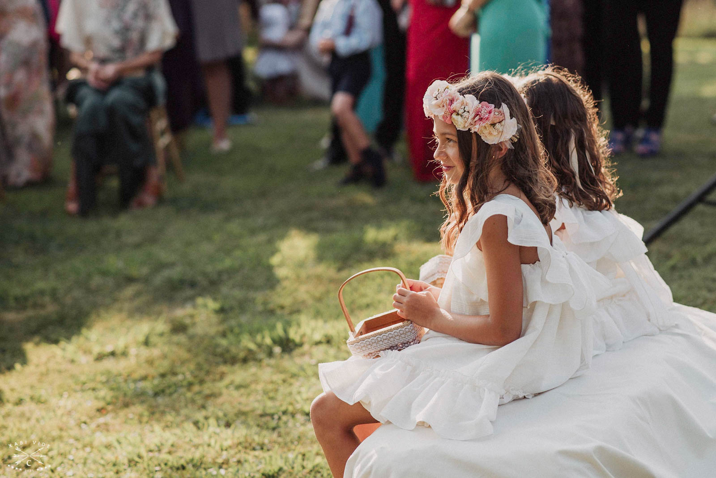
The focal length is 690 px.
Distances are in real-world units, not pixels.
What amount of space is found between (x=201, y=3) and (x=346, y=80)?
2210 millimetres

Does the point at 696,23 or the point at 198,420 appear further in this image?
the point at 696,23

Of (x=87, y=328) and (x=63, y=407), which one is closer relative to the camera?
(x=63, y=407)

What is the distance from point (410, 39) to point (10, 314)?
10.2ft

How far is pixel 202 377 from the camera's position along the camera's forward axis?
2715 millimetres

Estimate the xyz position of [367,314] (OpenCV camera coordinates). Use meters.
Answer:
(0.04, 0.33, 3.04)

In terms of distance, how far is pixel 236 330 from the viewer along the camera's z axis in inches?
119

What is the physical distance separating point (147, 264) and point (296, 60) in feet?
22.5

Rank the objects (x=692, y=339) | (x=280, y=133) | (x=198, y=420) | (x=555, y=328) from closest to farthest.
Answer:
(x=555, y=328) → (x=692, y=339) → (x=198, y=420) → (x=280, y=133)

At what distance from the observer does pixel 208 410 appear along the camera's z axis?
8.09 feet

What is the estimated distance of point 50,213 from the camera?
5.05 meters

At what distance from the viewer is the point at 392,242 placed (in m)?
3.95

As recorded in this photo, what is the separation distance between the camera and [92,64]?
490cm

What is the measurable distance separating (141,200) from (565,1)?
356 cm

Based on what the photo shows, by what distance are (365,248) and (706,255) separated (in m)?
1.74

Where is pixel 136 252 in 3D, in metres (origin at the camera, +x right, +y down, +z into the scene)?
(-1.34, 0.08, 4.17)

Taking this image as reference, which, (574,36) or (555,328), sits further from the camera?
(574,36)

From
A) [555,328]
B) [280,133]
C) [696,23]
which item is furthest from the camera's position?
[696,23]

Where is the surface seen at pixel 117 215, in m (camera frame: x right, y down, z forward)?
(-1.74, -0.17, 4.97)

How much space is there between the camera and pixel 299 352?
2.81m

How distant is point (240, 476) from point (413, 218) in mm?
2591

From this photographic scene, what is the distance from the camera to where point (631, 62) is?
524 centimetres

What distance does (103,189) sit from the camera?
5.64m
